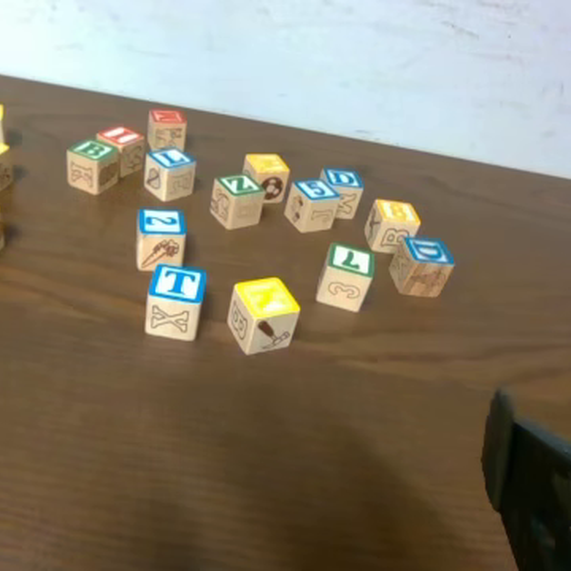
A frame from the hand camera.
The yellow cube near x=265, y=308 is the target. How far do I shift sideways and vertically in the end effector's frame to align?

right by 2.4 cm and down by 6.0 cm

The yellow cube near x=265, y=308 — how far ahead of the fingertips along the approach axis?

approximately 18.1 cm

